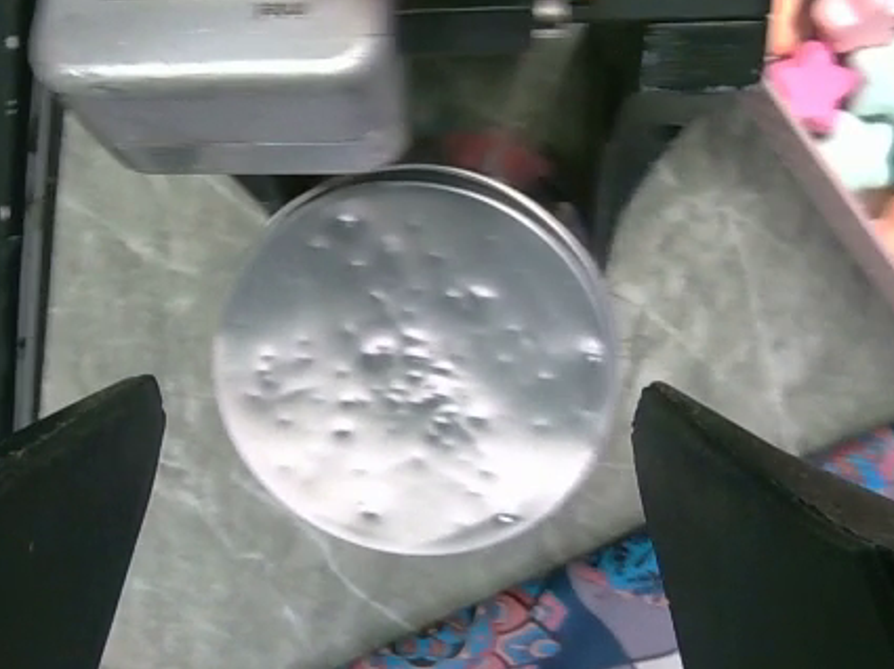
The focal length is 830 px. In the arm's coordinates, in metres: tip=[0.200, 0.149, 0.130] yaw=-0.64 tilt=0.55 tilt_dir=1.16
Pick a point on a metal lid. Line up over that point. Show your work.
Metal lid: at (415, 365)
Where the gripper would land: (409, 356)
Error right in the picture ≈ 0.000 m
Error up in the picture ≈ -0.002 m
Picture right, in the arm's axes = (cos(yaw), sin(yaw)) = (cos(-0.64), sin(-0.64)) = (0.802, -0.597)
Picture up, in the arm's axes = (-sin(yaw), cos(yaw)) = (0.597, 0.802)
Move = error right × picture right + error up × picture up = 0.000 × (0.802, -0.597) + (-0.002) × (0.597, 0.802) = (-0.001, -0.002) m
Target = tip + move = (0.200, 0.149) + (-0.001, -0.002) = (0.199, 0.147) m
Length of the move = √((-0.001)² + (-0.002)²) = 0.002 m
Lined up before moving (within 0.02 m)? 0.002 < 0.02, so yes
